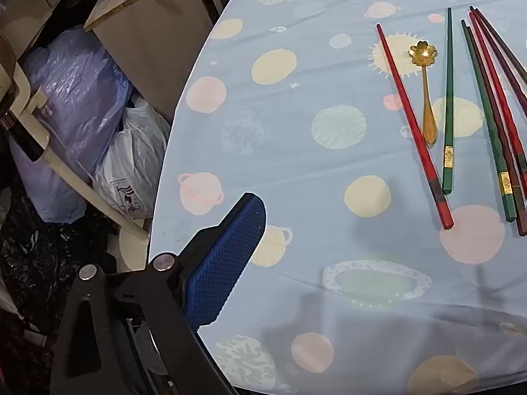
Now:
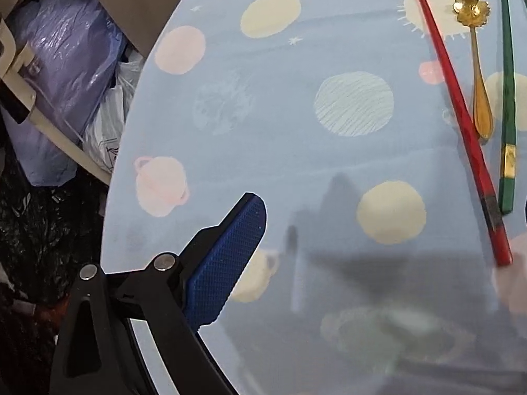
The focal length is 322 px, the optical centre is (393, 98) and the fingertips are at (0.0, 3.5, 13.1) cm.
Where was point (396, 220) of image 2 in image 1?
[371, 201]
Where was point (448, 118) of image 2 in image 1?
[404, 132]
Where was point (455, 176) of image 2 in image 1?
[411, 170]
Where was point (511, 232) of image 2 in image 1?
[452, 205]
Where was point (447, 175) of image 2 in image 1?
[405, 170]
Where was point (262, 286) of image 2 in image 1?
[281, 252]
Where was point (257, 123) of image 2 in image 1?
[271, 145]
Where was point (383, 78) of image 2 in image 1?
[358, 109]
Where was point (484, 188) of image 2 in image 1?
[430, 176]
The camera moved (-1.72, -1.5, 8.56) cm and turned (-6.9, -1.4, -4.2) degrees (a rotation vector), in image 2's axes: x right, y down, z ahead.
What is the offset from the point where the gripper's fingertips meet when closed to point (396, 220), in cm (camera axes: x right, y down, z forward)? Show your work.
In image 1: (371, 201)
Lens distortion: small
Without the rotation = (371, 201) rotated by (6.9, 1.4, 4.2) degrees = (374, 158)
Disparity in y = 158 − 220 = -62 px
Pixels from centre = 158 − 98 = 60 px
Depth = (focal length × move down − pixels from centre × move ahead) / disparity = (322 × (-1.5) − 60 × 8.56) / (-62) = (-483 − 513.6) / (-62) = -996.6 / (-62) = 16.1 cm
Right of the camera ≈ 0.2 cm
Down from the camera ≈ 6.5 cm
Offset = (right, down, depth) − fingertips = (0.2, 6.5, 16.1) − (0.0, 3.5, 13.1) = (0.2, 3.0, 3.0) cm
Between the fingers? no
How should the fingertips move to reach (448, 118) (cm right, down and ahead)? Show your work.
In image 1: (404, 132)
Lens distortion: small
Without the rotation = (404, 132) rotated by (6.9, 1.4, 4.2) degrees = (411, 94)
Disparity in x = 411 − 448 = -37 px
Pixels from centre = 411 − 393 = 18 px
Depth = (focal length × move right − pixels from centre × move ahead) / disparity = (322 × (-1.72) − 18 × 8.56) / (-37) = (-553.84 − 154.08) / (-37) = -707.92 / (-37) = 19.1 cm
Right of the camera = (x − centre x) × depth / focal length = (448 − 393) × 19.1 / 322 = 3.3 cm
Down from the camera = (y − centre y) × depth / focal length = (118 − 98) × 19.1 / 322 = 1.2 cm
Offset = (right, down, depth) − fingertips = (3.3, 1.2, 19.1) − (0.0, 3.5, 13.1) = (3.3, -2.3, 6.0) cm
Between the fingers? no
